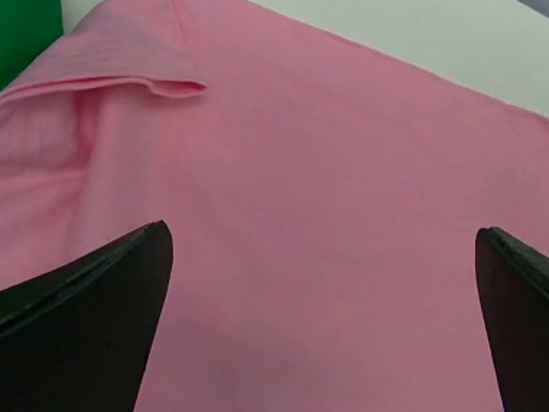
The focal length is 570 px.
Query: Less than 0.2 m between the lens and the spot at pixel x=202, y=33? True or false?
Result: false
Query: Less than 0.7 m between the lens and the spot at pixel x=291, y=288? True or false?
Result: true
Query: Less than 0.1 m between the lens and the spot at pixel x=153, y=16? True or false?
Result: false
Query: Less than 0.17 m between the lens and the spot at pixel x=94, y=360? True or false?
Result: true
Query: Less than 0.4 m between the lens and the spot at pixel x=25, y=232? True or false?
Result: true
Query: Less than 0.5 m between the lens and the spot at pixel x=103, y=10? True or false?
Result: true
